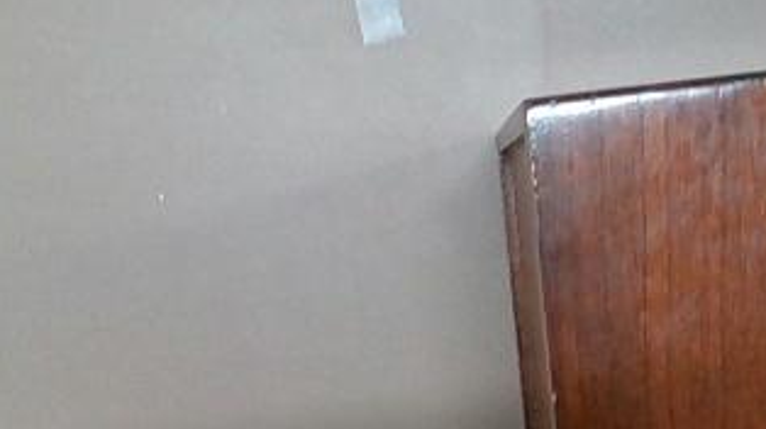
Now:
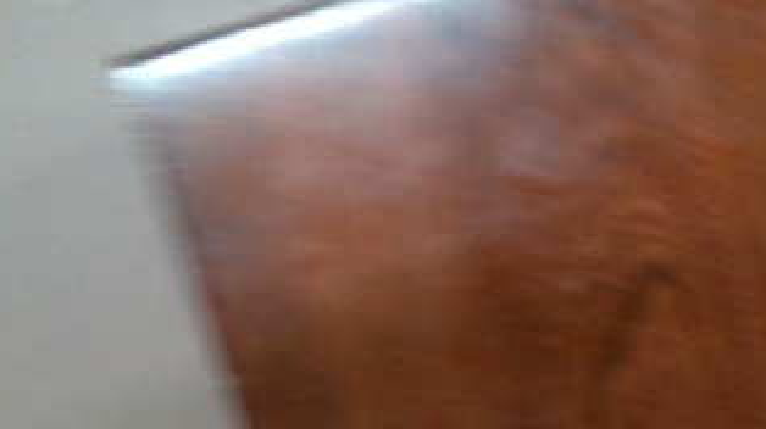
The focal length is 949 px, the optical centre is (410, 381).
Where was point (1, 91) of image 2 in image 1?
[303, 111]
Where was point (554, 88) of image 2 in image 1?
out of view
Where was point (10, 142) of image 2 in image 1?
[301, 158]
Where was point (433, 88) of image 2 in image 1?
out of view
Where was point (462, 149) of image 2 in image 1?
out of view
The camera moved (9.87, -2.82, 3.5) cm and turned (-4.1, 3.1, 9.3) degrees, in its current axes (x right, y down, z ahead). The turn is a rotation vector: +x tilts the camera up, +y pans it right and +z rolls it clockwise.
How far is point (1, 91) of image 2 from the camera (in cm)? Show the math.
Same point in image 1: (303, 111)
Lens distortion: small
Corrected for the turn = (303, 111) rotated by (4.1, -3.1, -9.3) degrees = (198, 59)
Disparity in x = 198 - 1 = 197 px
Pixels from centre = 198 - 410 = -212 px
Depth = (focal length × move right - pixels from centre × move ahead) / disparity = (949 × 9.87 - (-212) × 3.5) / 197 = (9366.63 - (-742)) / 197 = 10108.63 / 197 = 51.3 cm
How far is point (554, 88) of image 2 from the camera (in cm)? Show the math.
Same point in image 1: out of view, so can't triangulate
Depth by eye ≈ 31.9 cm
